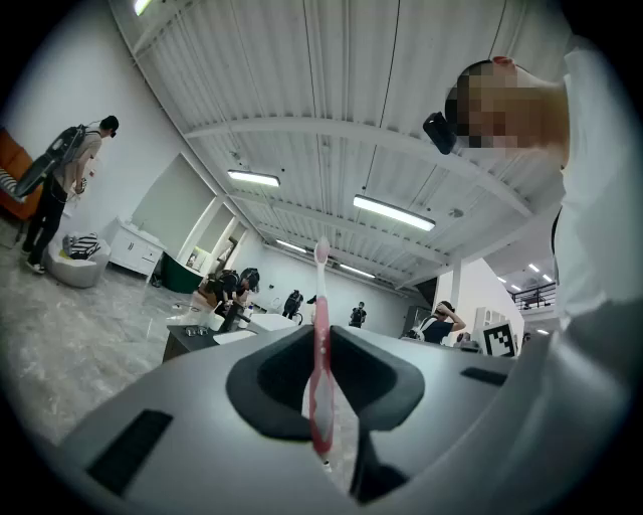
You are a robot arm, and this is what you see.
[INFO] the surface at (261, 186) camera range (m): 3.08
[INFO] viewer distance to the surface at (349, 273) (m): 5.13
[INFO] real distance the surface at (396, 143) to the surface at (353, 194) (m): 1.18
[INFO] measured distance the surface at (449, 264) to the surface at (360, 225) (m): 2.02
